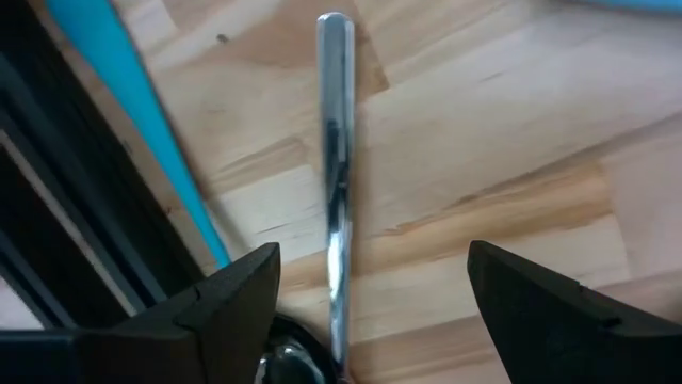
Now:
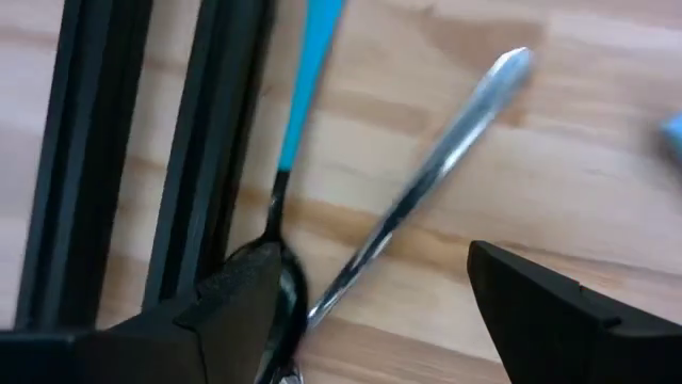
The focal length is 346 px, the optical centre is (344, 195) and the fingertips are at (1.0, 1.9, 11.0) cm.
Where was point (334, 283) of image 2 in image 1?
[330, 318]
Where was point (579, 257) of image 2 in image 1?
[535, 170]
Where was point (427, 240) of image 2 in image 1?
[384, 242]
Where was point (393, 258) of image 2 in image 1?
[367, 275]
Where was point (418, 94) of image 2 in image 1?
[277, 123]
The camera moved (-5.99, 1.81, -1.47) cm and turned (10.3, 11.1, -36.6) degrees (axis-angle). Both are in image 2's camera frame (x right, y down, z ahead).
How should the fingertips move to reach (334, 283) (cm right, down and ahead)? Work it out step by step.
In image 1: (330, 318)
Lens distortion: small
Without the rotation = (330, 318) rotated by (-10.3, -11.1, 36.6) degrees = (160, 337)
Shift in x = 160 − 334 = -174 px
Pixels from centre = 160 − 344 = -184 px
Depth = (focal length × move right − pixels from centre × move ahead) ÷ shift = (346 × (-5.99) − (-184) × (-1.47)) ÷ (-174) = (-2072.54 − 270.48) ÷ (-174) = -2343.02 ÷ (-174) = 13.5 cm
Right of the camera = (x − centre x) × depth ÷ focal length = (334 − 344) × 13.5 ÷ 346 = -0.4 cm
Down from the camera = (y − centre y) × depth ÷ focal length = (283 − 195) × 13.5 ÷ 346 = 3.4 cm
Offset = (right, down, depth) − fingertips = (-0.4, 3.4, 13.5) − (1.0, 1.9, 11.0) = (-1.4, 1.5, 2.5) cm
If I closed now, would that point be between the fingertips? no
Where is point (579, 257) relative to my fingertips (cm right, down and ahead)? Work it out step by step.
In image 1: (535, 170)
Lens distortion: small
Without the rotation = (535, 170) rotated by (-10.3, -11.1, 36.6) degrees = (423, 321)
Shift in x = 423 − 579 = -156 px
Pixels from centre = 423 − 344 = 79 px
Depth = (focal length × move right − pixels from centre × move ahead) ÷ shift = (346 × (-5.99) − 79 × (-1.47)) ÷ (-156) = (-2072.54 − (-116.13)) ÷ (-156) = -1956.41 ÷ (-156) = 12.5 cm
Right of the camera = (x − centre x) × depth ÷ focal length = (579 − 344) × 12.5 ÷ 346 = 8.5 cm
Down from the camera = (y − centre y) × depth ÷ focal length = (257 − 195) × 12.5 ÷ 346 = 2.2 cm
Offset = (right, down, depth) − fingertips = (8.5, 2.2, 12.5) − (1.0, 1.9, 11.0) = (7.5, 0.3, 1.5) cm
If I closed now, would that point be between the fingertips? no
